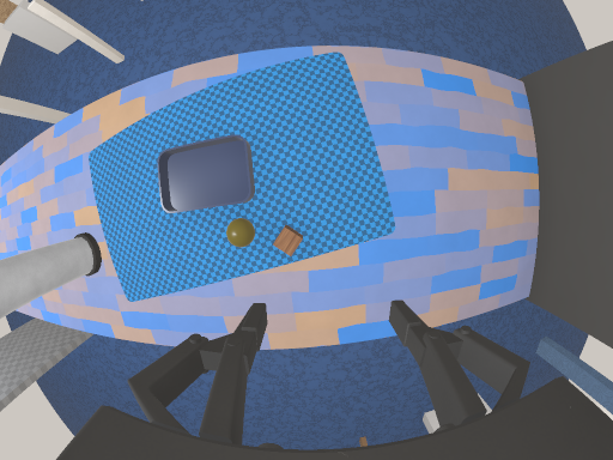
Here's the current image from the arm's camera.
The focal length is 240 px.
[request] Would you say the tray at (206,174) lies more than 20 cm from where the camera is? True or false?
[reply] true
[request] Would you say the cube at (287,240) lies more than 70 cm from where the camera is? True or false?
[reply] false
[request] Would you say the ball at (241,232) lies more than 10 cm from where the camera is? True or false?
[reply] true
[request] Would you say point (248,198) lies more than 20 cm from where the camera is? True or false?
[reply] true
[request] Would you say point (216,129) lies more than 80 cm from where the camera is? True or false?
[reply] false
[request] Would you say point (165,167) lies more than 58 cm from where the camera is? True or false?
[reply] false
